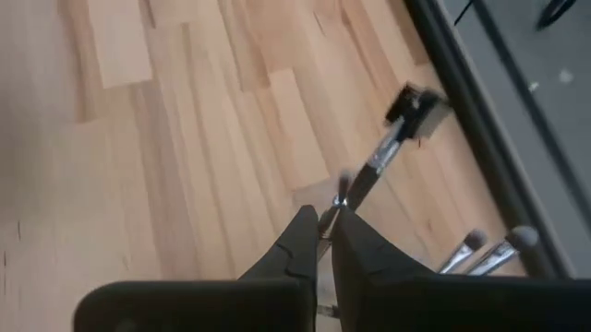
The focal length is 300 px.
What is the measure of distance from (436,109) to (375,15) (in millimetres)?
194

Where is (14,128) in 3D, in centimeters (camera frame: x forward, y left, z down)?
(23.3, 21.8, -3.1)

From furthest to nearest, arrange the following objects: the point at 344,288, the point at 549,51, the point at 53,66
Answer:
the point at 549,51 > the point at 53,66 > the point at 344,288

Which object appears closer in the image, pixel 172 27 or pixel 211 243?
pixel 211 243

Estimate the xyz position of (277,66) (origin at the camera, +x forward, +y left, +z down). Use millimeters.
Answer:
(269, 14, -91)

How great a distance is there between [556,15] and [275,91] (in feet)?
5.935

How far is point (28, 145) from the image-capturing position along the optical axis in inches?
9.10

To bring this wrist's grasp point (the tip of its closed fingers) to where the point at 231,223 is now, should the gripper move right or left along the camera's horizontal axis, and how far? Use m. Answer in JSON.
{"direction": "left", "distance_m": 0.058}

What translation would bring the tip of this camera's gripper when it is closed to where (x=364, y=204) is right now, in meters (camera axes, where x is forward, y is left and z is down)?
(0.138, -0.048, 0.011)

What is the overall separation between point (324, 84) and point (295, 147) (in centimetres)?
6.5

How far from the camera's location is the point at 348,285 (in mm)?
74

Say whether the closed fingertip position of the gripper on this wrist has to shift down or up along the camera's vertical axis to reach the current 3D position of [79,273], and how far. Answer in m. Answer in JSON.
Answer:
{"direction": "down", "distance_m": 0.057}

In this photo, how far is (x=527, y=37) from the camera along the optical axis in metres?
1.406

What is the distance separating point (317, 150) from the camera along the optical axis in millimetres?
254

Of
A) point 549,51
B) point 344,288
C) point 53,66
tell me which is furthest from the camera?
point 549,51

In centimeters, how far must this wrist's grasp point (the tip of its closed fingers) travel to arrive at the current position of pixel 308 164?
14.3

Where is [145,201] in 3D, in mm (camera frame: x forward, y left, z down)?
(230, 113, 25)

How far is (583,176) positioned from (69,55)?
1.756 metres

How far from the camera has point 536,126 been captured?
51.67 inches

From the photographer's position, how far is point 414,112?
14.0 cm

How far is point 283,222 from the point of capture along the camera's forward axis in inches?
9.33

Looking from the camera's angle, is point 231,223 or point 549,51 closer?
point 231,223

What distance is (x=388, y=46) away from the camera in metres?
0.285

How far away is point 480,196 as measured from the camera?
0.259 meters

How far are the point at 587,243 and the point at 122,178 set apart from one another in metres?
1.668

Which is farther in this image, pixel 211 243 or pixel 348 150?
pixel 348 150

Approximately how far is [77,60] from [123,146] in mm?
88
